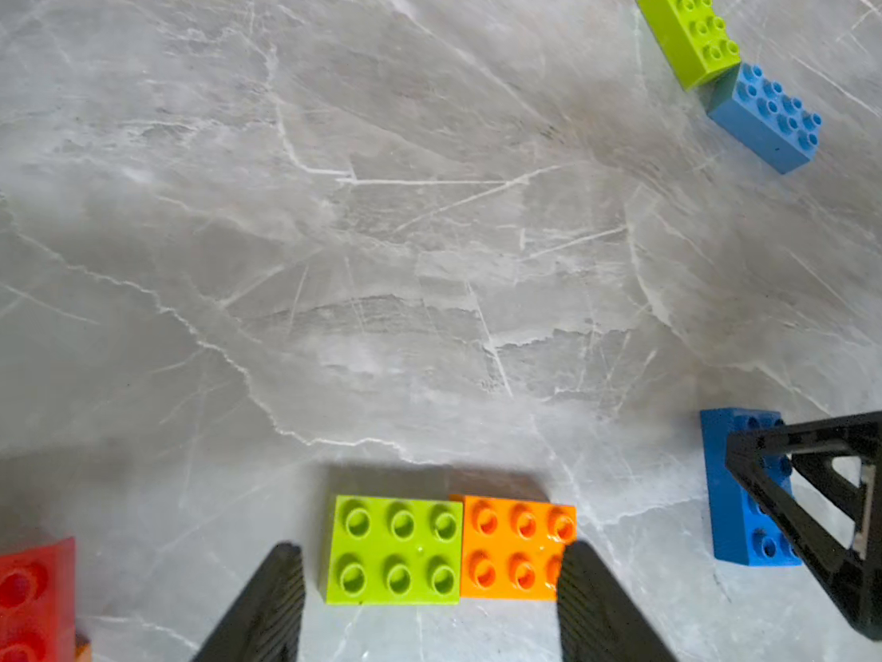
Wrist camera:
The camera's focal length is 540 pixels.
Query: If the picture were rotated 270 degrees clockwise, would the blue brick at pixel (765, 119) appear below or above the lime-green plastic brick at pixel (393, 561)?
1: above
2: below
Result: 1
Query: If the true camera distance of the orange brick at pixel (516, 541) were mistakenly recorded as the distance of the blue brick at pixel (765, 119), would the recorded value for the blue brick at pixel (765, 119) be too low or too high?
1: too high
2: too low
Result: 2
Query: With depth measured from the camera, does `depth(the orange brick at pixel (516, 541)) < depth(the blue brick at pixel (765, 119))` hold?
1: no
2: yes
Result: 2
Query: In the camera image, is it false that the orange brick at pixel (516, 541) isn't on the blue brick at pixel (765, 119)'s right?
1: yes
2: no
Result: 2
